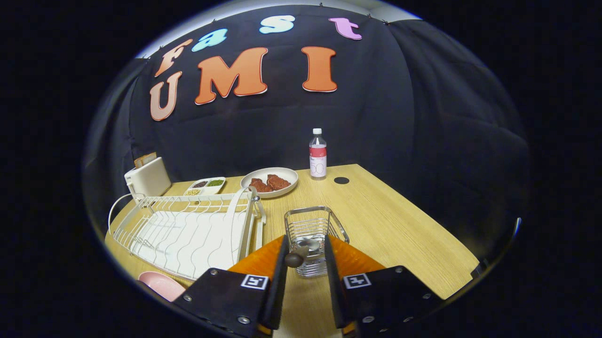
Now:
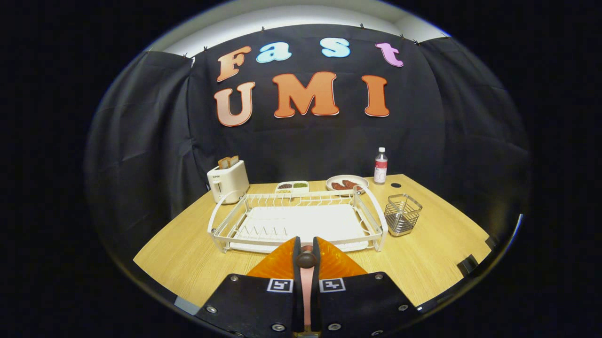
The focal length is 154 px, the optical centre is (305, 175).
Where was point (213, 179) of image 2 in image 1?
[127, 180]
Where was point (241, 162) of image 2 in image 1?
[157, 159]
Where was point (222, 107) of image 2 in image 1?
[154, 101]
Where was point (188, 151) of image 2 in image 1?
[128, 151]
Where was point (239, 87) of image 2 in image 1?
[168, 79]
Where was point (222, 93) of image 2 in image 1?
[155, 87]
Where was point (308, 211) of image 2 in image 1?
[199, 220]
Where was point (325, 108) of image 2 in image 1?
[250, 87]
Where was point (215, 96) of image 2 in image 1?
[150, 91]
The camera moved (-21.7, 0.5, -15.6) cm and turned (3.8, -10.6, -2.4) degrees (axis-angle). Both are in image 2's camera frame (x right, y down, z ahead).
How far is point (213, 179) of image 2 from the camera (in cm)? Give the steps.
Same point in image 1: (127, 180)
Lens distortion: too large to triangulate
Estimated depth ~ 51.6 cm
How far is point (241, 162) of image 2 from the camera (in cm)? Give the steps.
Same point in image 1: (157, 159)
Lens distortion: too large to triangulate
Estimated depth ~ 64.3 cm
